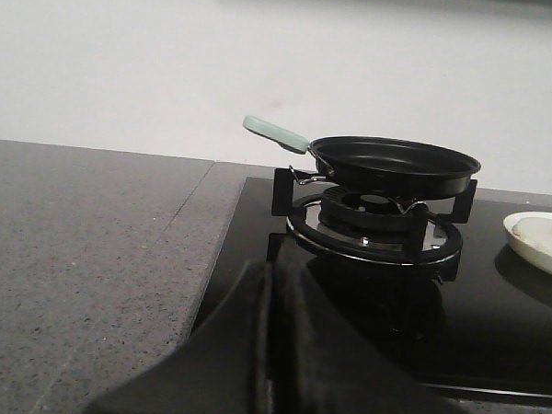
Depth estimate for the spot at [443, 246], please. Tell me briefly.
About 0.437 meters from the camera.

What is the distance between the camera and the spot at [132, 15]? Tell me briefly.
Maybe 0.666 meters.

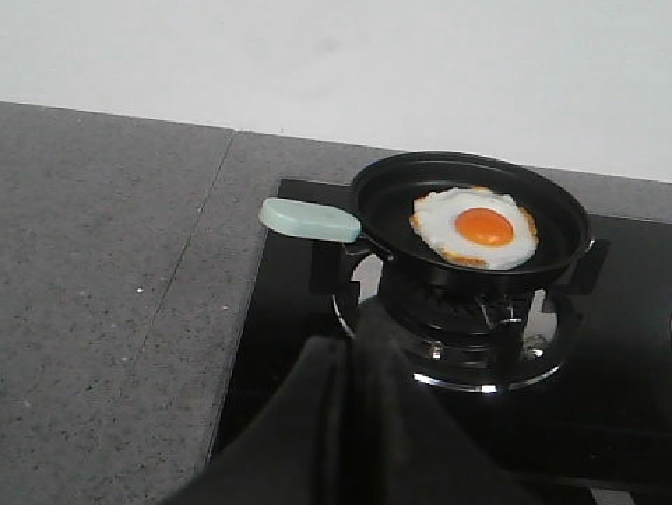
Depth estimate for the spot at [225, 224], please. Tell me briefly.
About 0.581 meters from the camera.

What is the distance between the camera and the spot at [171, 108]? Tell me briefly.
Maybe 0.728 meters.

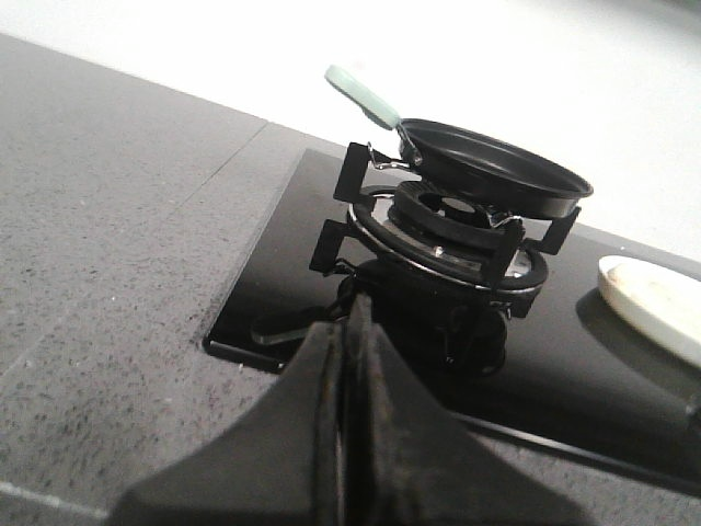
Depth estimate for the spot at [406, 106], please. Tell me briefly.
About 0.703 meters from the camera.

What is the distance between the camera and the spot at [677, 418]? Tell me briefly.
Maybe 0.319 meters.

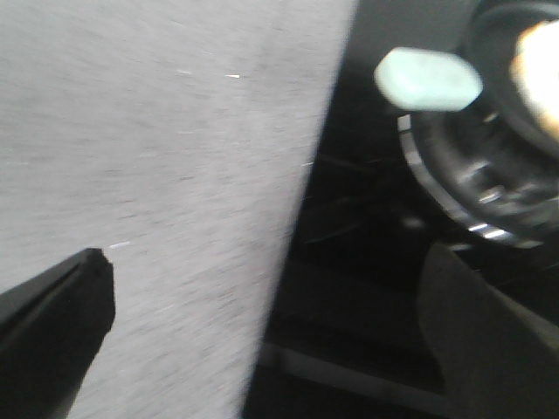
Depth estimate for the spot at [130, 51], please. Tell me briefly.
About 0.347 meters from the camera.

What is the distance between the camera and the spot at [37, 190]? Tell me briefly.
Maybe 0.285 meters.

